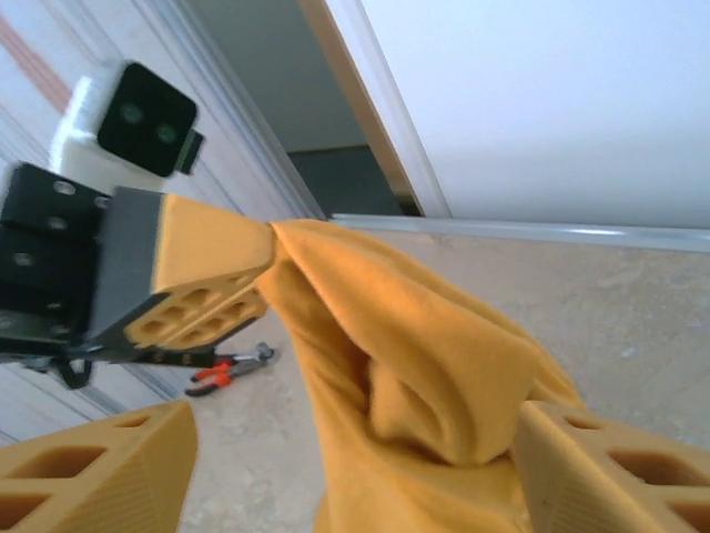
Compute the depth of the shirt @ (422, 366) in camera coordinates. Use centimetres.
Somewhere near 14.7 cm.

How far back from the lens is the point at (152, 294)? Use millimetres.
137 mm, roughly.

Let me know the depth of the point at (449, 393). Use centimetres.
14.8 cm from the camera.

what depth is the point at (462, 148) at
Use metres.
It's about 0.727 m away.

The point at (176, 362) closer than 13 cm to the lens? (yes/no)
no

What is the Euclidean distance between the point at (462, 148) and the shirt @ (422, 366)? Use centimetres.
~64.3 cm

